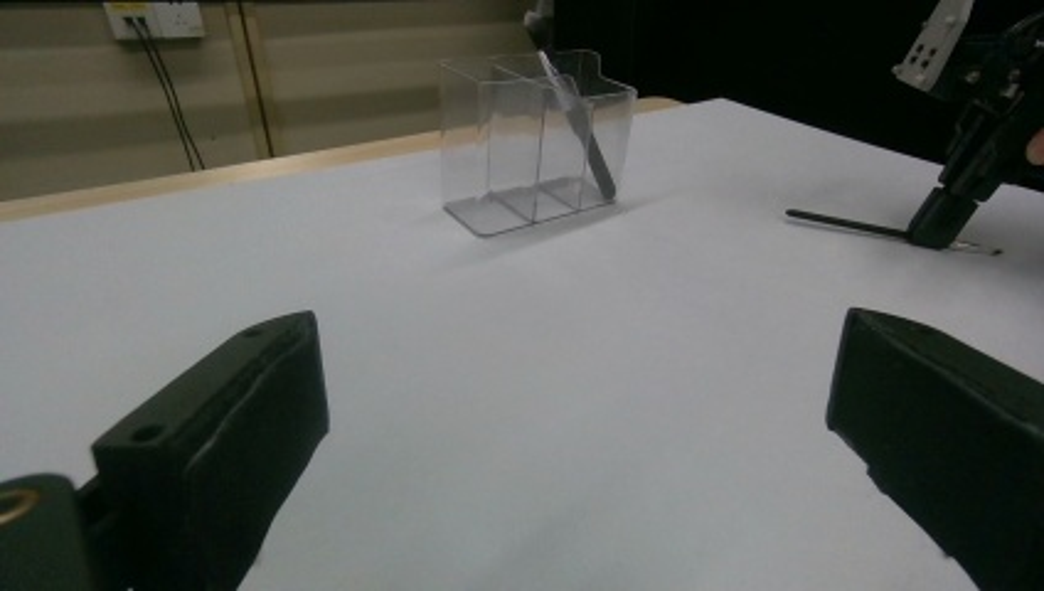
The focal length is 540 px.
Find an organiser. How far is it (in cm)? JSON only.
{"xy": [538, 114], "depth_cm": 32.9}
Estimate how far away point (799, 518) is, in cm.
19.8
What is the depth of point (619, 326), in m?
0.287
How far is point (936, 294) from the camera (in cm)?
33.8
